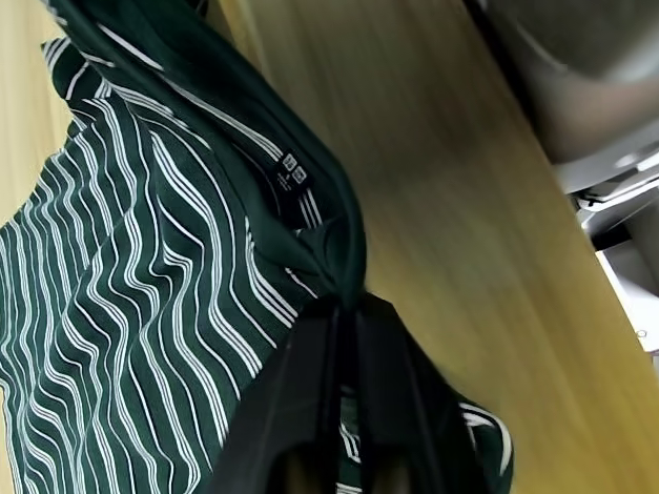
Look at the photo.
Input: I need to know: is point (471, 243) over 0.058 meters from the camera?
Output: yes
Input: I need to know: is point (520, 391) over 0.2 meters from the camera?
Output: no
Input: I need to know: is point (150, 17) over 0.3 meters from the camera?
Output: no
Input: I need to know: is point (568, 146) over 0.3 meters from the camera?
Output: no
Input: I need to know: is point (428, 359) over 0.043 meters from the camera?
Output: yes
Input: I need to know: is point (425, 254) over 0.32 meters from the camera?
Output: no
